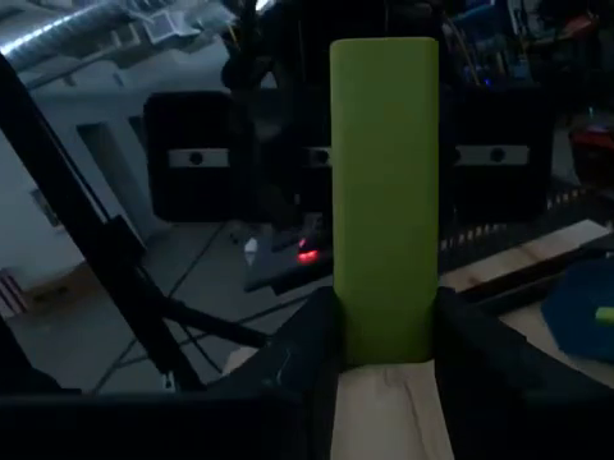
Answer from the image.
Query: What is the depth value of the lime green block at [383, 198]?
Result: It's about 3.5 in away.
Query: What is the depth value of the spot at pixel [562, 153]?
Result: It's about 132.9 in away.
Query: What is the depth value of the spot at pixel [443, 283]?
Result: It's about 30.0 in away.
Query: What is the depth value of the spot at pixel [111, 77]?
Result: It's about 223.4 in away.
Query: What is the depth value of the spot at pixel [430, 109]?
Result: It's about 3.5 in away.
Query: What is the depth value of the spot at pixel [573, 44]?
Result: It's about 163.8 in away.
